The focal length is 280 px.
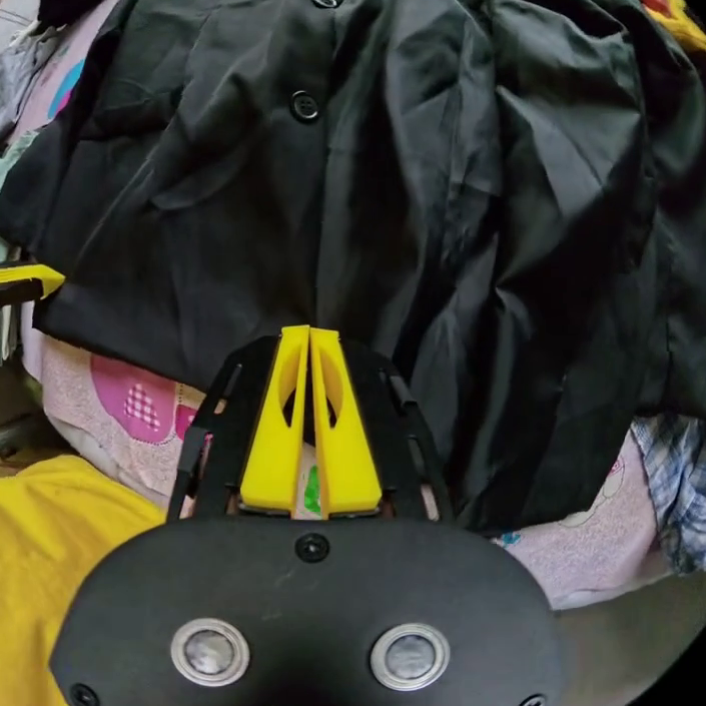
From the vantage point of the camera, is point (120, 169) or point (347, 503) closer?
point (347, 503)

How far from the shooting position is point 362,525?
51 mm

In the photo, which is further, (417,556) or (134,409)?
(134,409)

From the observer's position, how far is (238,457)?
0.065 meters

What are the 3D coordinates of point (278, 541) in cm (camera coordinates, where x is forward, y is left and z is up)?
(4.6, 1.3, -3.6)

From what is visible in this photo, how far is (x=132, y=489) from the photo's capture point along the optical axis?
0.685ft

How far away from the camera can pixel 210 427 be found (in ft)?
0.230

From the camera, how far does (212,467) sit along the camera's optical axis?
0.061 metres

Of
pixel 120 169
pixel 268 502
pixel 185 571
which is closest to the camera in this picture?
pixel 185 571

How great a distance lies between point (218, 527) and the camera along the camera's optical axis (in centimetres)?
4.5

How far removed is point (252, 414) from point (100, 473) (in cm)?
28.9

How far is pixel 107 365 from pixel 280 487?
0.780ft

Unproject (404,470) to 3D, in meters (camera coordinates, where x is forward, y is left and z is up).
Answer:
(0.070, -0.014, -0.030)

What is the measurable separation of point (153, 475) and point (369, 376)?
244 millimetres

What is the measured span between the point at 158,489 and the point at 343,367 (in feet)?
0.805

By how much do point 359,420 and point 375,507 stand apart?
25mm

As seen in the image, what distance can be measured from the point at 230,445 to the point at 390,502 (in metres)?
0.043

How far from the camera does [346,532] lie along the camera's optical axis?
49 millimetres

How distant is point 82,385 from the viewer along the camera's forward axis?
192 millimetres

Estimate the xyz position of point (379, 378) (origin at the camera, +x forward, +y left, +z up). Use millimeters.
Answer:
(95, -9, -8)

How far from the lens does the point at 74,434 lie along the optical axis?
0.200m

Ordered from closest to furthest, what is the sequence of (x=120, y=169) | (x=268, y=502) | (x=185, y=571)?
(x=185, y=571), (x=268, y=502), (x=120, y=169)

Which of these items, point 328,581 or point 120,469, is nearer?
point 328,581
